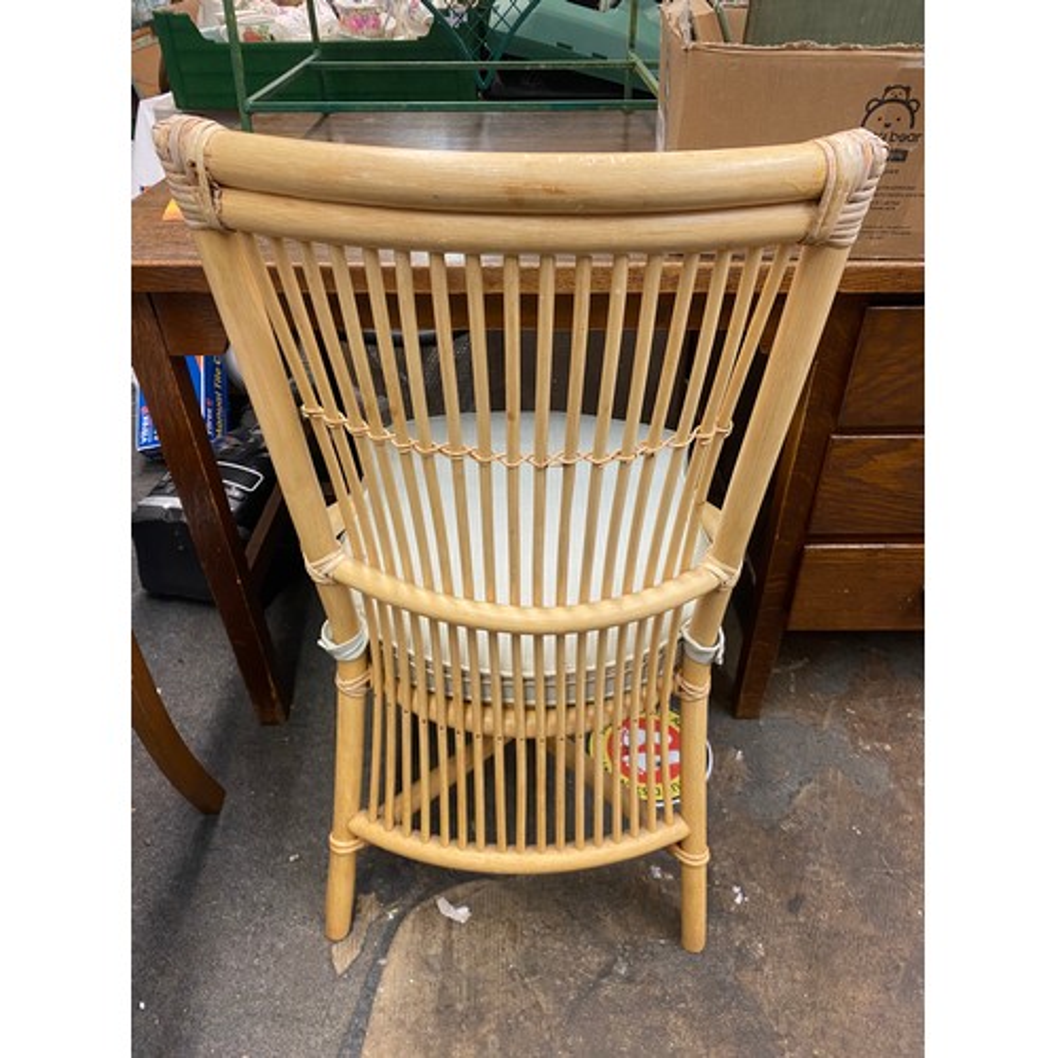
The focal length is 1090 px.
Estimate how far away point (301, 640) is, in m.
2.001
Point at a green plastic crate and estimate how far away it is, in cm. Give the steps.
Pixel: (278, 56)
Edges: (163, 60), (472, 77)
Span in the image = √((472 − 163)² + (77 − 60)²) = 309 px
True span ≈ 50.9 cm
Distance from the camera = focal length × true span / span in the image = 1090 × 50.9 / 309 = 179.6 cm
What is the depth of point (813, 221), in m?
0.951
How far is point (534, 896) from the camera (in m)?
1.605
